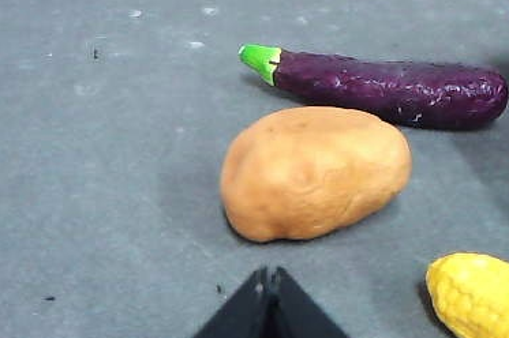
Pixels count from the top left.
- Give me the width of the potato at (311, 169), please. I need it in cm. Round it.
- ~6cm
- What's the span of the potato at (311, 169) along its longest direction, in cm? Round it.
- ~9cm
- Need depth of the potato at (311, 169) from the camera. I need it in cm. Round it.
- ~27cm
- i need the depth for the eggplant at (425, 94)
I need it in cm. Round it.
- ~38cm
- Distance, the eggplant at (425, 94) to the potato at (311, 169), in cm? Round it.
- ~14cm
